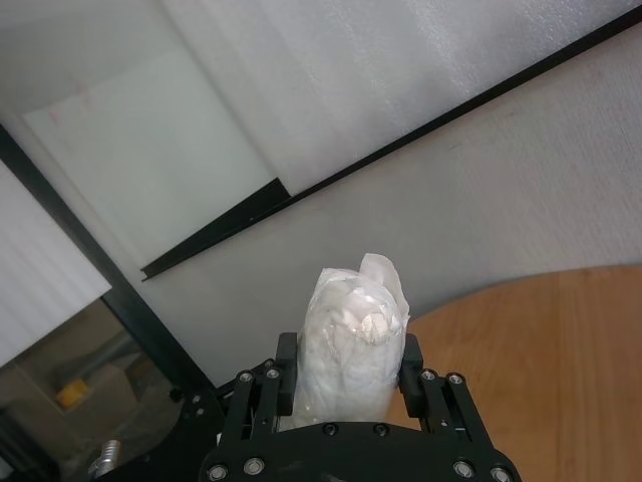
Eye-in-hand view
<question>Quick sanity check: the bag at (356, 321) more than 0.33 m out from the camera? Answer yes or no.</question>
<answer>No.</answer>
<question>From where the camera stands, is the surface at (400, 147) or the surface at (583, 431) closer?</question>
<answer>The nearer one is the surface at (583, 431).</answer>
<question>depth of the surface at (552, 309)</question>
<answer>Estimated at 0.45 m.</answer>
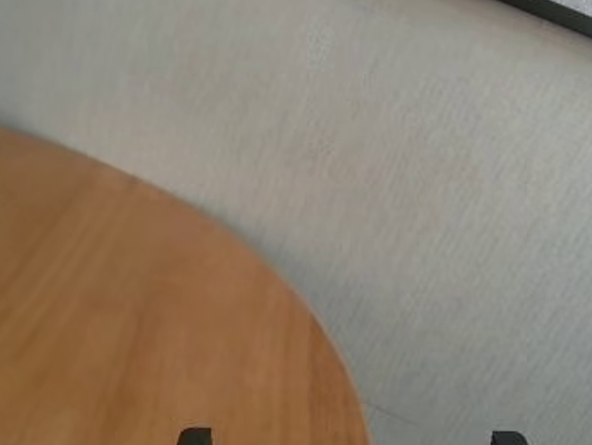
<question>Quick sanity check: the surface at (531, 330) more than 0.9 m out from the camera? Answer yes or no.</question>
<answer>No.</answer>
<question>depth of the pale grey textured wall at (479, 198)</question>
<answer>Estimated at 0.53 m.</answer>
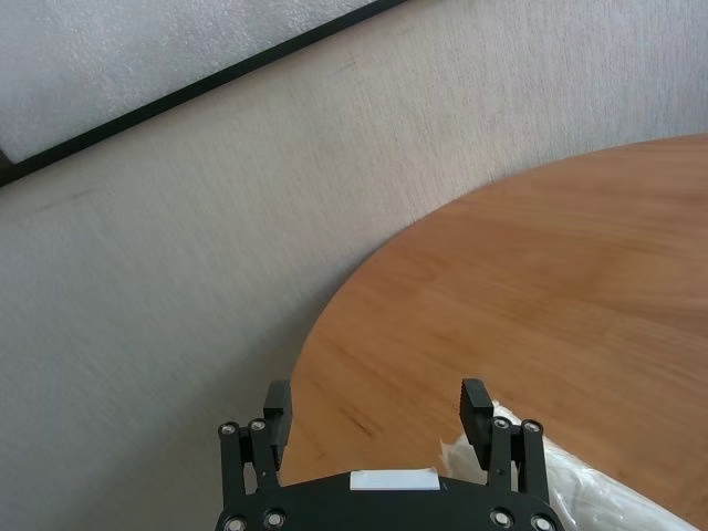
<question>Quick sanity check: the sandbag at (603, 499) more than 0.1 m out from the camera? Answer yes or no.</question>
<answer>Yes.</answer>
<question>depth of the surface at (72, 362)</question>
<answer>Estimated at 0.48 m.</answer>
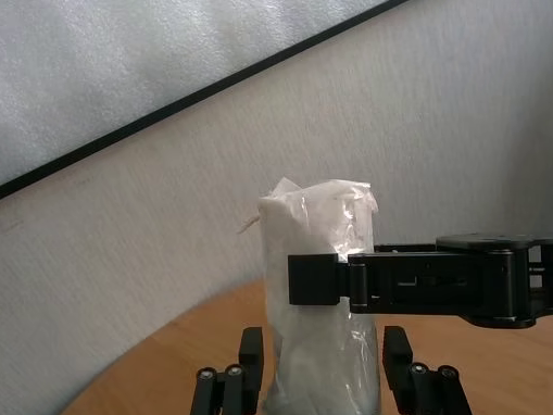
<question>Quick sanity check: the bag at (318, 228) more than 0.34 m out from the camera? Answer yes or no.</question>
<answer>No.</answer>
<question>depth of the surface at (243, 393)</question>
<answer>Estimated at 0.13 m.</answer>
